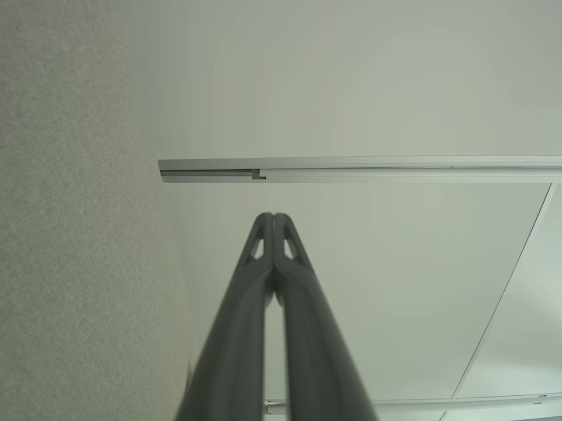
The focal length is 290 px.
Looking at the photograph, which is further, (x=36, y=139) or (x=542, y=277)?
(x=542, y=277)

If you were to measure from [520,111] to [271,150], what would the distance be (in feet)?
1.948

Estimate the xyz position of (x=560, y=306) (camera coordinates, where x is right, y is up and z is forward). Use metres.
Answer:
(0.956, -0.329, 0.950)

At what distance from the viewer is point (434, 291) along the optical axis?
3.005 ft

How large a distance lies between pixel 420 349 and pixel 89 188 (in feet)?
3.876

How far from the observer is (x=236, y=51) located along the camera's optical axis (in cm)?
59.0

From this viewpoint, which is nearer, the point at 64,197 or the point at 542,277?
the point at 64,197

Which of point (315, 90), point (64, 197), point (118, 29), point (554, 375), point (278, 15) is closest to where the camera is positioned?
point (64, 197)

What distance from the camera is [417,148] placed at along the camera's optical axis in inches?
27.26

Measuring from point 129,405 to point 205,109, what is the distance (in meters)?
0.563

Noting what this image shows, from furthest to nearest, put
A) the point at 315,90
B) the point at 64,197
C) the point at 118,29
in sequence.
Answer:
1. the point at 315,90
2. the point at 118,29
3. the point at 64,197

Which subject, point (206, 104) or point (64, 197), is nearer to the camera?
point (64, 197)

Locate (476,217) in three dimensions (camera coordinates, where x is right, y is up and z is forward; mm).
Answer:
(540, -20, 785)

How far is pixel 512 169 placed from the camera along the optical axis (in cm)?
71.1

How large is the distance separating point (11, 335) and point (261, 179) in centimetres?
60.8

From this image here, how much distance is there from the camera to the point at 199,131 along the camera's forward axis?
674 mm

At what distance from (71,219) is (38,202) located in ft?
0.108

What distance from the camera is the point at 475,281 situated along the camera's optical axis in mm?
896

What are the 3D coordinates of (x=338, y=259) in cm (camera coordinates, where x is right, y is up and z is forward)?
(16.9, -14.7, 85.7)

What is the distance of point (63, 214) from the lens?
0.209 meters

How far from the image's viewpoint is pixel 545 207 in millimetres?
771

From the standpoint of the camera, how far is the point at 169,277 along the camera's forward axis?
421mm

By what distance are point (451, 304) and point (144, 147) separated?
1.018 metres
